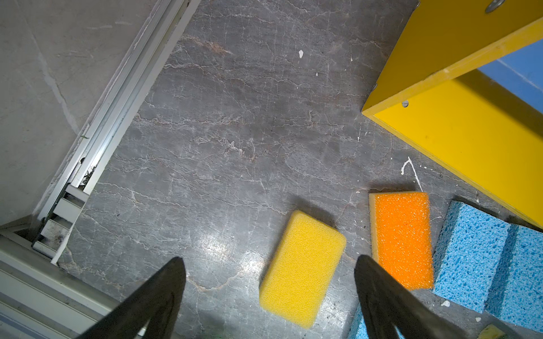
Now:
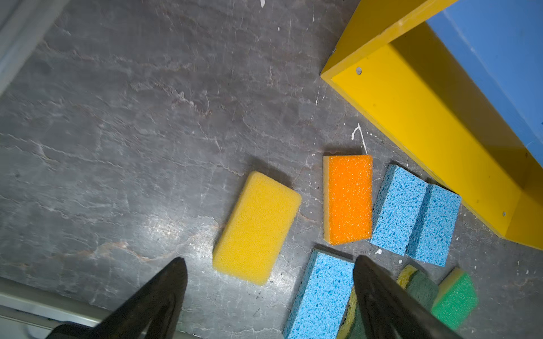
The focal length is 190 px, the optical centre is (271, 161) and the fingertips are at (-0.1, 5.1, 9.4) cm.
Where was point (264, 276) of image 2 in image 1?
[309, 319]
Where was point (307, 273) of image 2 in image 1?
[356, 320]
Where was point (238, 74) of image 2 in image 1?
[280, 120]
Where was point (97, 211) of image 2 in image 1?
[167, 244]
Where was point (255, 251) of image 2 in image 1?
[300, 292]
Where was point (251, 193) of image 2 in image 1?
[294, 234]
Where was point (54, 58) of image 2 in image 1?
[143, 126]
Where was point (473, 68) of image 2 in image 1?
out of view
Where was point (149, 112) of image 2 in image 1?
[207, 160]
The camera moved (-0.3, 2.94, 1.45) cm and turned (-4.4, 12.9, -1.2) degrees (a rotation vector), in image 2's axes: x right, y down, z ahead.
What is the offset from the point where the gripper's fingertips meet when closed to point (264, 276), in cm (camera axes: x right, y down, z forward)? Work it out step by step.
Same point in image 1: (309, 319)
Lens distortion: small, but non-square pixels can throw off triangulation
Estimated depth ≈ 23.0 cm
Right of the camera ≈ -0.8 cm
Down from the camera ≈ 13.1 cm
Offset = (right, down, depth) - fingertips = (-0.8, 13.1, 23.0) - (-0.1, 5.1, 9.4) = (-0.7, 8.0, 13.6) cm
Would the fingertips close on that exact spot? no
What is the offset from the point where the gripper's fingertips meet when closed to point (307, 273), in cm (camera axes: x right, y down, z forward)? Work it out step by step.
Same point in image 1: (356, 320)
Lens distortion: small, but non-square pixels can throw off triangulation
Estimated depth ≈ 26.6 cm
Right of the camera ≈ 5.1 cm
Down from the camera ≈ 14.7 cm
Offset = (right, down, depth) - fingertips = (5.1, 14.7, 26.6) - (-0.1, 5.1, 9.4) = (5.2, 9.6, 17.2) cm
Would the fingertips close on that exact spot? no
